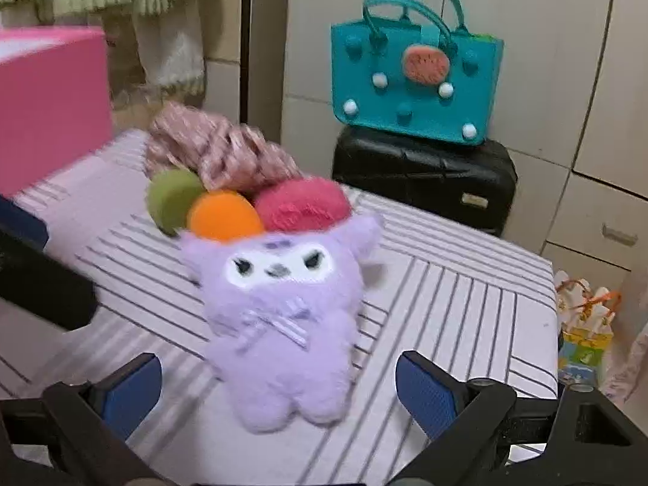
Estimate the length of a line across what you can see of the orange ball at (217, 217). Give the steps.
True span ≈ 3.9 cm
Endpoints: (186, 223), (255, 210)
Apparent span = √((255 - 186)² + (223 - 210)²) = 70 px
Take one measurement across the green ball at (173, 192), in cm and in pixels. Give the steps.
True span ≈ 3.9 cm
Endpoints: (155, 225), (187, 169)
Apparent span = √((187 - 155)² + (225 - 169)²) = 64 px
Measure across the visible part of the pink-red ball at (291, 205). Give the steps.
True span ≈ 5.6 cm
Endpoints: (254, 209), (348, 200)
Apparent span = √((348 - 254)² + (209 - 200)²) = 94 px
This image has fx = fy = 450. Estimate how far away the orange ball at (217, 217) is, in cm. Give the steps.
Depth = focal length × true span / apparent span = 450 × 3.9 / 70 = 25.1 cm
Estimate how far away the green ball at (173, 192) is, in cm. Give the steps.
Depth = focal length × true span / apparent span = 450 × 3.9 / 64 = 27.4 cm
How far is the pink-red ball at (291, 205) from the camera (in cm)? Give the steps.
Depth = focal length × true span / apparent span = 450 × 5.6 / 94 = 26.8 cm
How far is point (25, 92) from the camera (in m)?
0.283
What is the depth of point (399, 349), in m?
0.212
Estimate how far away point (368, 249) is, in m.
0.214
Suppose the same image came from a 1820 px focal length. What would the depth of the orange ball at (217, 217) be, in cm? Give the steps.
Depth = focal length × true span / apparent span = 1820 × 3.9 / 70 = 101.4 cm
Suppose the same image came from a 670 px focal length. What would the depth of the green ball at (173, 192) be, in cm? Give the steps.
Depth = focal length × true span / apparent span = 670 × 3.9 / 64 = 40.8 cm
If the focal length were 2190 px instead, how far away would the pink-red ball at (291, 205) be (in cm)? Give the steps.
Depth = focal length × true span / apparent span = 2190 × 5.6 / 94 = 130.5 cm
